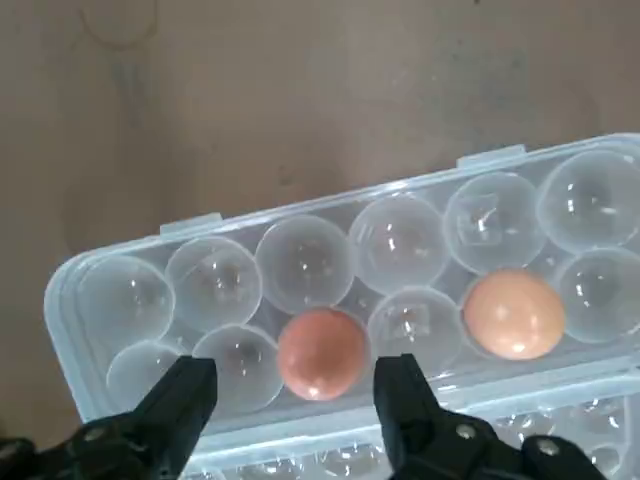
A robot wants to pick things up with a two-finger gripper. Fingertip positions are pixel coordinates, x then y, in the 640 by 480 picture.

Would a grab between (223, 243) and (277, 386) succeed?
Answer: No

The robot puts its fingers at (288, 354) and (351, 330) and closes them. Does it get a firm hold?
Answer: No

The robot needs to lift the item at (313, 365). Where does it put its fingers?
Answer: [[256, 340], [389, 354]]

